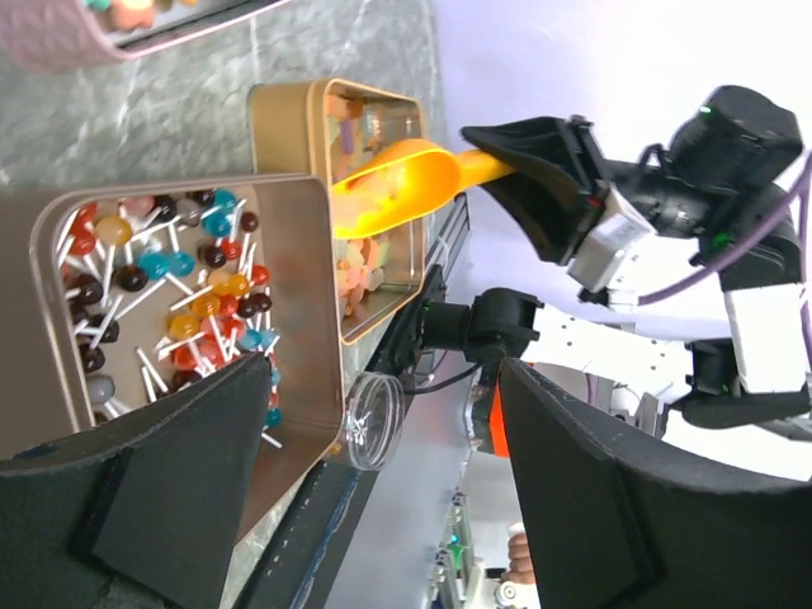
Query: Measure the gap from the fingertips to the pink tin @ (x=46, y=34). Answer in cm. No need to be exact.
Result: It measures 17 cm.
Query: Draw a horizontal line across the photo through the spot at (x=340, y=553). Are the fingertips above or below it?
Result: In the photo, the fingertips are above the spot at (x=340, y=553).
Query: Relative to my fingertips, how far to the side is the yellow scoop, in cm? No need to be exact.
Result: Something like 1 cm to the right.
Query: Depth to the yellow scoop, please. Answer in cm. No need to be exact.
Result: It's about 38 cm away.
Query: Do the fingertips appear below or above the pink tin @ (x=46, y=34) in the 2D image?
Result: The fingertips appear below the pink tin @ (x=46, y=34) in the 2D image.
